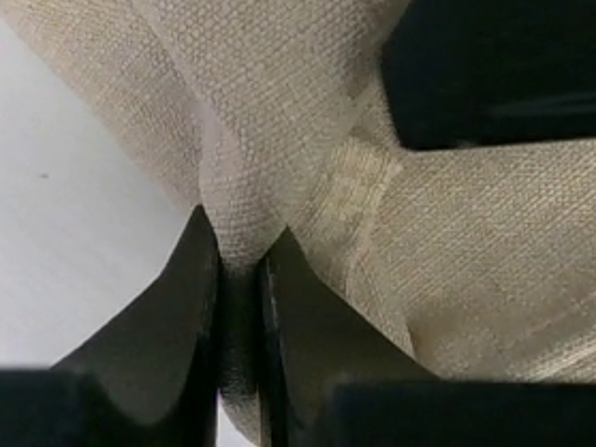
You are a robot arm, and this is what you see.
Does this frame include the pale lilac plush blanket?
Nope.
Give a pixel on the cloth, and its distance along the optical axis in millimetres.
x=238, y=257, 126 mm
